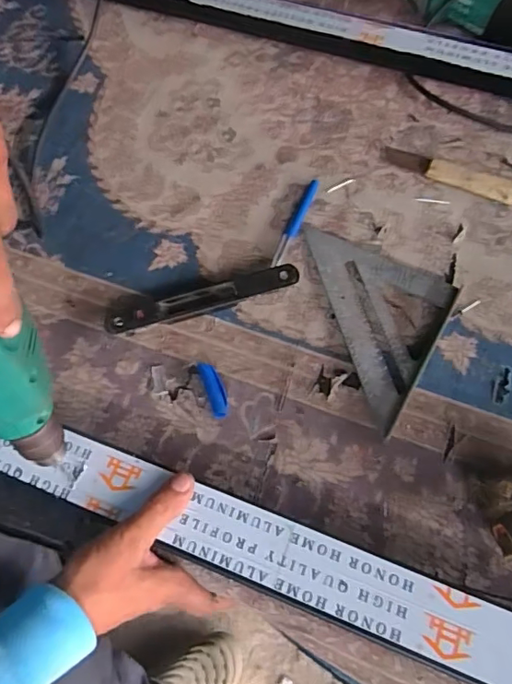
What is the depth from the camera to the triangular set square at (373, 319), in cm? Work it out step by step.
Edge pixels: (306, 224), (389, 435)
True size across the view ≈ 22.4 cm
Size in the image = √((389 − 306)² + (435 − 224)²) = 227 px
Focal length ≈ 530 px
Distance = focal length × true size / size in the image = 530 × 22.4 / 227 = 52.3 cm
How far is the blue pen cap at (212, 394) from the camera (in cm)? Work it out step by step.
Edge pixels: (204, 362), (223, 417)
True size across the view ≈ 5.4 cm
Size in the image = √((223 − 204)² + (417 − 362)²) = 58 px
Distance = focal length × true size / size in the image = 530 × 5.4 / 58 = 49.3 cm
